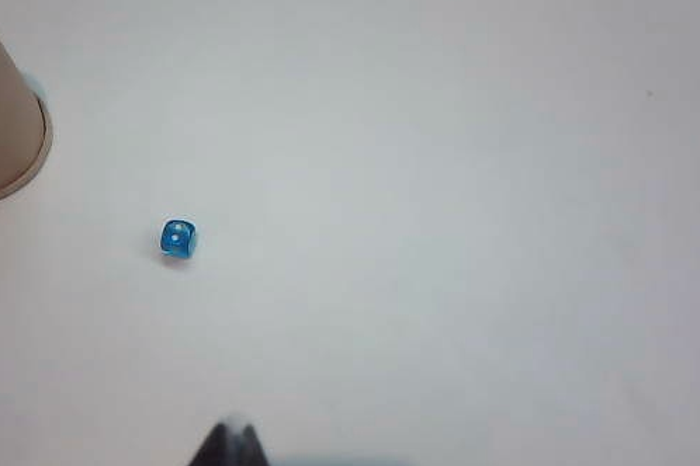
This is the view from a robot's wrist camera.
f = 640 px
1. Advance the TCP 8 cm along its approach direction: would it remain short of the blue cube seen at (180, 236)?
Yes.
2. Left or right of the claw is the blue cube seen at (180, 236)?
left
